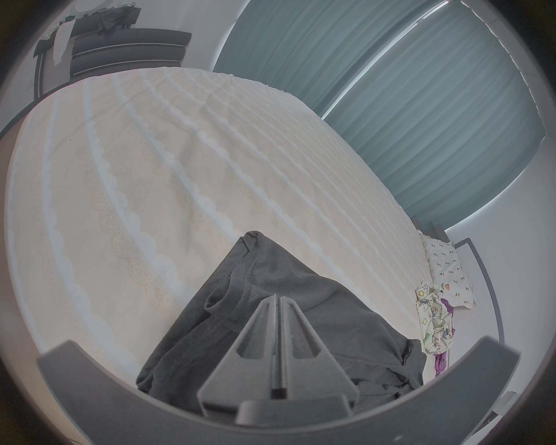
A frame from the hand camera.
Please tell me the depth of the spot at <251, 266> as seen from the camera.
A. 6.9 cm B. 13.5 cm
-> B
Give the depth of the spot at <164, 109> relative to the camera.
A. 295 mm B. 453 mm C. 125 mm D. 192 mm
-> D
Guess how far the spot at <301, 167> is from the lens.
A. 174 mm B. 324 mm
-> B
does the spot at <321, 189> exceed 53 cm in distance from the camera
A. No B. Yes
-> A
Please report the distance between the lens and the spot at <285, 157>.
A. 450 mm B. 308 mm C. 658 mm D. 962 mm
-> B
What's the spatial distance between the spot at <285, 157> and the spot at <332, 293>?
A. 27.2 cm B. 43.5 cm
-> A
